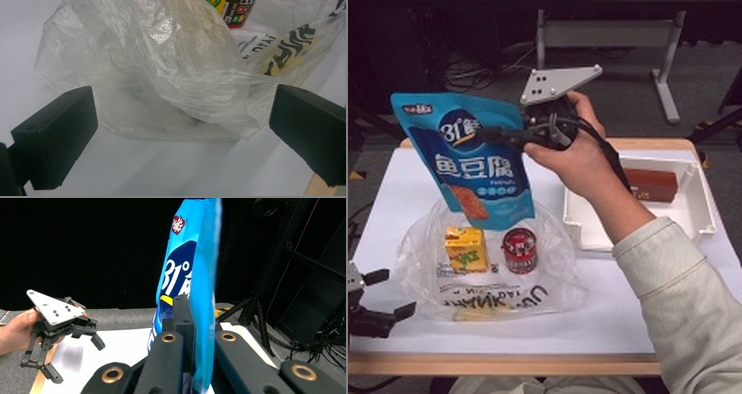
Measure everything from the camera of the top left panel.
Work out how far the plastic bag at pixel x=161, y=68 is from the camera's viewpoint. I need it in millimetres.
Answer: Approx. 84 mm.
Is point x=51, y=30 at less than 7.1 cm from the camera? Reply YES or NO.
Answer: NO.
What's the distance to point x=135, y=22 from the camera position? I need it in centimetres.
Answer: Approx. 8.6 cm.
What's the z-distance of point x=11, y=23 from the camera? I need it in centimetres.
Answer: Approx. 20.6 cm.
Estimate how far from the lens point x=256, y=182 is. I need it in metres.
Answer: Approx. 0.132 m.
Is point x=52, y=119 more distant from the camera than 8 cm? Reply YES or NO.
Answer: NO.
